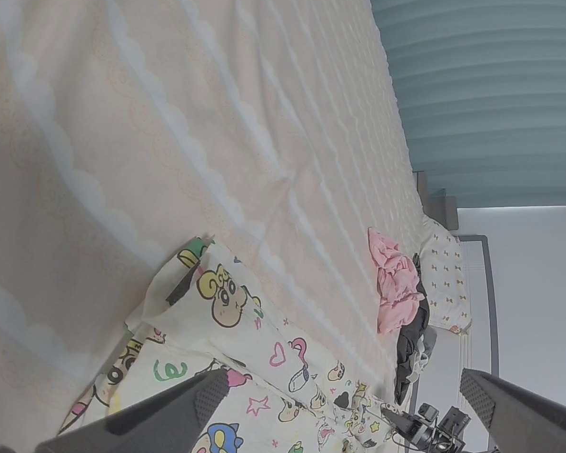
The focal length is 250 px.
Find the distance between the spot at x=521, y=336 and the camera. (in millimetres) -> It's about 842 millimetres away.
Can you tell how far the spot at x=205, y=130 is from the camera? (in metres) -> That's 0.200 metres.
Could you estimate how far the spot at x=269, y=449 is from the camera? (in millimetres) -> It's roughly 186 millimetres from the lens.
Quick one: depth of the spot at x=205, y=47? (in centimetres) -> I'd say 19.6 centimetres.
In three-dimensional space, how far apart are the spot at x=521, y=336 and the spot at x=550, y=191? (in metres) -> About 1.137 metres, straight-line.
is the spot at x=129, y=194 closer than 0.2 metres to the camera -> Yes
